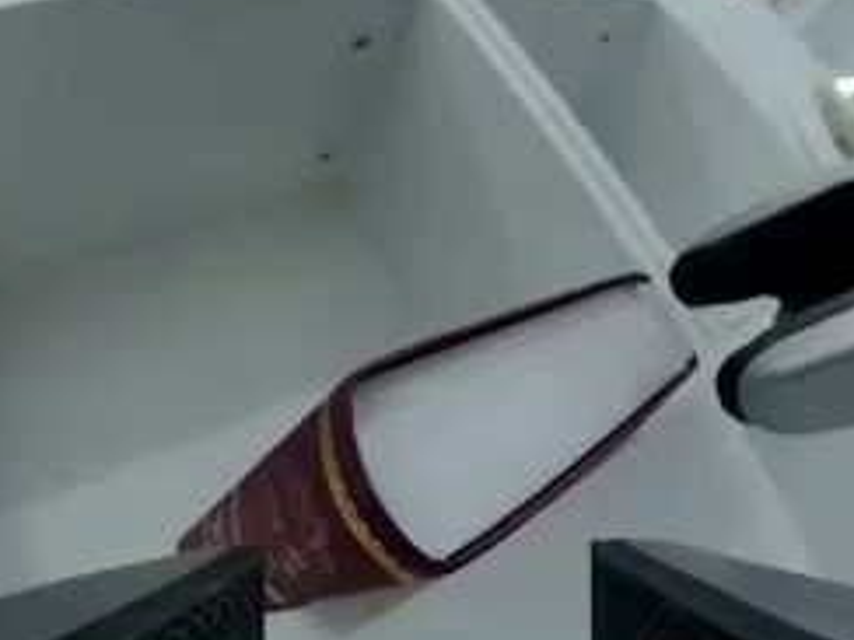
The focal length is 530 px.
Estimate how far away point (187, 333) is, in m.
0.403
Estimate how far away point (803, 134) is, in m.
1.084
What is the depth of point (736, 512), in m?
0.520
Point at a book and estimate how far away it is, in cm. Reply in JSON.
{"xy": [439, 445], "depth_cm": 11.4}
